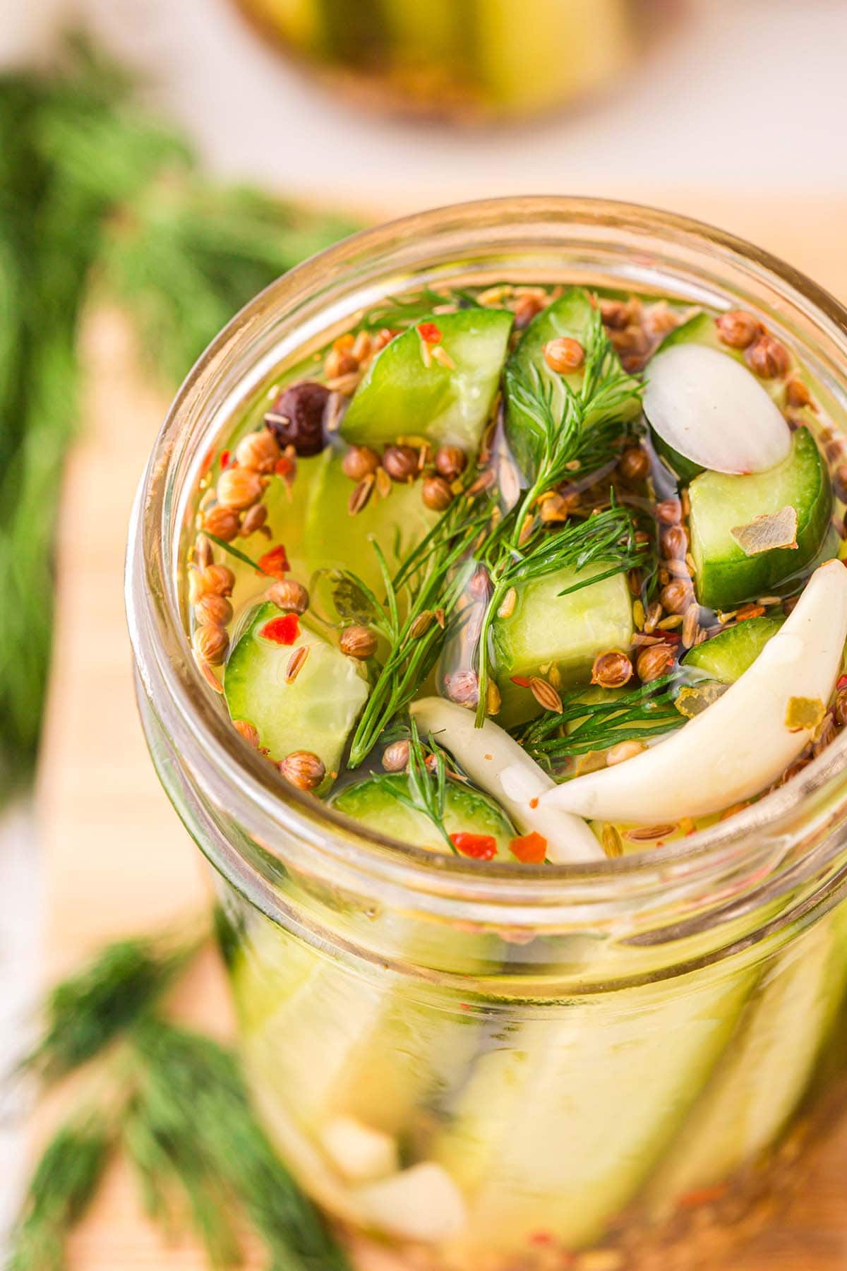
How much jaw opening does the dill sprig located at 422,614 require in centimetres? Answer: 1.2cm.
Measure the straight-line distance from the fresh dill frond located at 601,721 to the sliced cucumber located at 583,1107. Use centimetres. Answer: 4.8cm.
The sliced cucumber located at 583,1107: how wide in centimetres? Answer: 2.3cm.
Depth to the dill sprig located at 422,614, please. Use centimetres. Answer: 24.9cm.
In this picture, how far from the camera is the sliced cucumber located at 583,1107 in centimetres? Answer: 25.5cm.
